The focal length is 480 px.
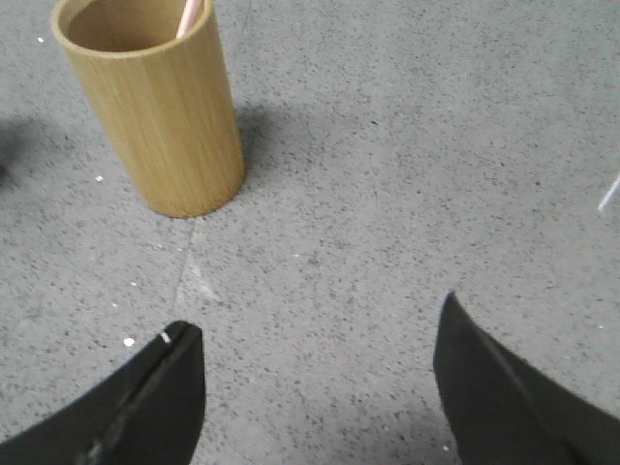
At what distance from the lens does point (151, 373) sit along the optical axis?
0.287ft

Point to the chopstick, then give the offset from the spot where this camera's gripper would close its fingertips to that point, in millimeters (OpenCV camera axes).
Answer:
(191,15), offset (-65, -142, 140)

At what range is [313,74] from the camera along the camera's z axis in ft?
1.36

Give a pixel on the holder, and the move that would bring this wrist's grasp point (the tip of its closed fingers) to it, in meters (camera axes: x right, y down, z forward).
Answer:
(160, 102), offset (-0.079, -0.094, 0.132)

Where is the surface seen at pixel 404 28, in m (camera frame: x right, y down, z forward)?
(0.091, -0.180, 0.449)

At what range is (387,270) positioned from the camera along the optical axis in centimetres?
30.2

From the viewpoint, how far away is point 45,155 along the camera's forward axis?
37.1cm

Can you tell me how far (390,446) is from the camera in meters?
0.24

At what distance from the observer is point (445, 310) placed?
0.12 meters

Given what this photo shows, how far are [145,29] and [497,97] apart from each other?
27.1 centimetres

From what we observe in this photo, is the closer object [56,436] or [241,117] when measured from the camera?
[56,436]

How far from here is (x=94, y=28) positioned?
272mm

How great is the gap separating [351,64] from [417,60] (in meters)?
0.06

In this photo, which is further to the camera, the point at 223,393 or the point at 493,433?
the point at 223,393

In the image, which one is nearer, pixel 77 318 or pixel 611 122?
pixel 77 318

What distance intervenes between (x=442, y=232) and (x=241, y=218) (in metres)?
0.14

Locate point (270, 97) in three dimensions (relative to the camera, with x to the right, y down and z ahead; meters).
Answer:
(-0.030, -0.104, 0.400)

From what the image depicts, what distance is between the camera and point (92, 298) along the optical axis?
11.75 inches

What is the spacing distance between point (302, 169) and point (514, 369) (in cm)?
27.9
